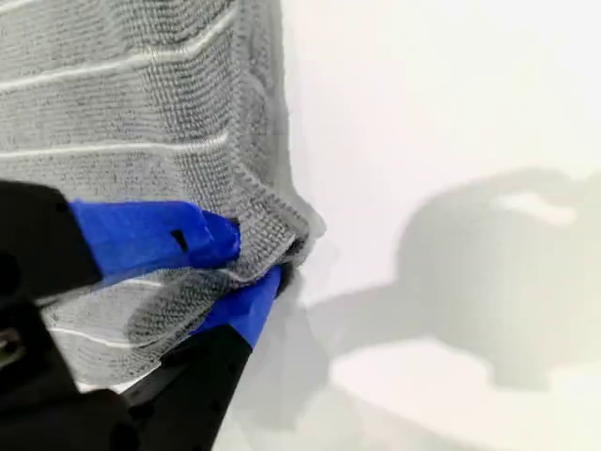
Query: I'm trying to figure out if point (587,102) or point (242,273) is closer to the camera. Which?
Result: Closer: point (587,102)
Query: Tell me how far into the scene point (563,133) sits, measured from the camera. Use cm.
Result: It's 9.7 cm away.
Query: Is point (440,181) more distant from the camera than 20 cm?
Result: no
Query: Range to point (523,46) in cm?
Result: Close to 9.6 cm.
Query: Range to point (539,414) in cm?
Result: That's 11.5 cm.
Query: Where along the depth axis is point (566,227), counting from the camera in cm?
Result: It's roughly 10.2 cm from the lens.
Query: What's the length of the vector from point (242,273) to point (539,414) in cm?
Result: Straight line: 8.9 cm.
